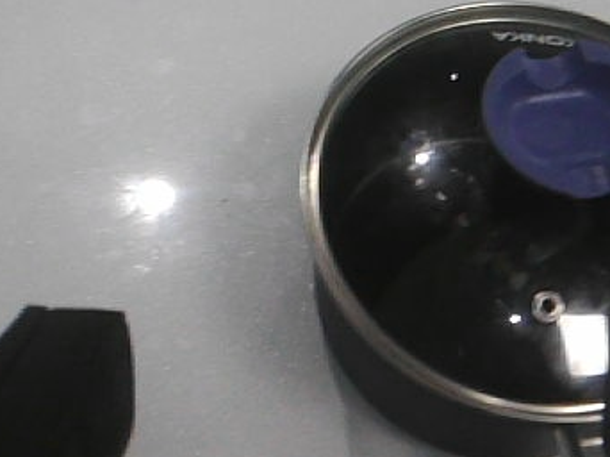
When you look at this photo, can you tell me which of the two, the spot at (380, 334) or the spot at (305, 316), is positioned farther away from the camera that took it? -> the spot at (305, 316)
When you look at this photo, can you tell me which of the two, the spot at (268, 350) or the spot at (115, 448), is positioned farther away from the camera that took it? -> the spot at (268, 350)
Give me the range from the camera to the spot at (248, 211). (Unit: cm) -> 41.5 cm
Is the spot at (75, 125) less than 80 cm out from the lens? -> yes
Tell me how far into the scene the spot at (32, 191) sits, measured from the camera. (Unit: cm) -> 42.0 cm
